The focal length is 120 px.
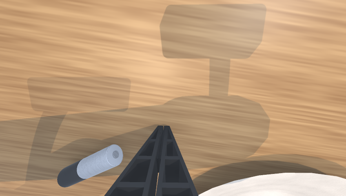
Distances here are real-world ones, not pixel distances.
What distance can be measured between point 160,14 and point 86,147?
0.491 feet

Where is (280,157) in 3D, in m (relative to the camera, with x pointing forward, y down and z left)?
(0.124, 0.063, -0.114)

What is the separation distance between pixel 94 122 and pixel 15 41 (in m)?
0.09

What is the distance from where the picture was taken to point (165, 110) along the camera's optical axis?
109mm

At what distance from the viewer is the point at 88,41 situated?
91 millimetres

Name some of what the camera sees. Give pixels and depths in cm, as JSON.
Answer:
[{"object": "battery", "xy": [90, 166], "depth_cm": 11.3}]

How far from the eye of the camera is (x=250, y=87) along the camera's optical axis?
0.10 metres

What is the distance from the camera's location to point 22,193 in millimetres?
167

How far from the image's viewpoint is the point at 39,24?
8.8cm

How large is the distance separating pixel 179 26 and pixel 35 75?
0.13 metres

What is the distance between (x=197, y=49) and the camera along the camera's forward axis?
0.09m

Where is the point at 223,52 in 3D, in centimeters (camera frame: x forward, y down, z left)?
(9.0, -3.5, -3.8)

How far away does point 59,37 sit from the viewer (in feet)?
0.30

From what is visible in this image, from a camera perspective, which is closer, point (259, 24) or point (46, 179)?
point (259, 24)

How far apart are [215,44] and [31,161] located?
0.24 metres

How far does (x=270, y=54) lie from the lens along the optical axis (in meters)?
0.09

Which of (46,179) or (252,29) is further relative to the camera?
(46,179)

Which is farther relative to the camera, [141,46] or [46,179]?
[46,179]
